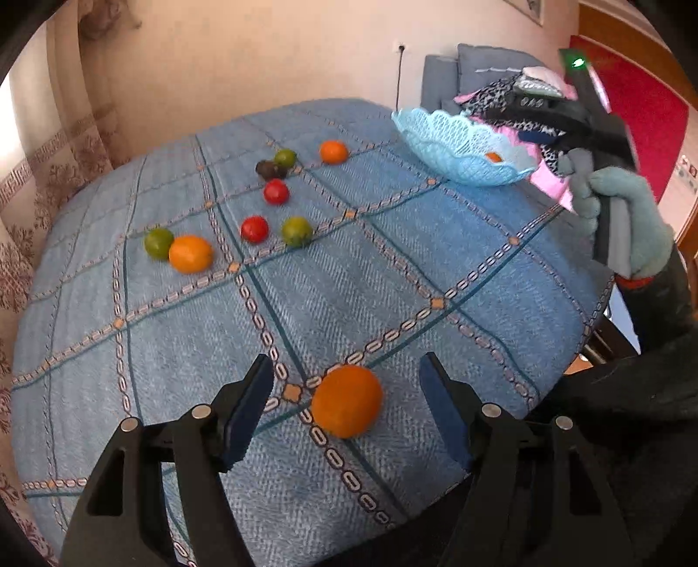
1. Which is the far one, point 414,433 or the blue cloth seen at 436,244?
blue cloth seen at 436,244
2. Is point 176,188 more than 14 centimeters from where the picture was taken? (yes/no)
yes
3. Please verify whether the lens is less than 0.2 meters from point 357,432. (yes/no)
yes
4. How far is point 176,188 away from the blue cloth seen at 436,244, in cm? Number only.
36.3
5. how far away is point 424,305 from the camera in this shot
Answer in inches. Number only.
7.7
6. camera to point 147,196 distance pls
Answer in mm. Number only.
312
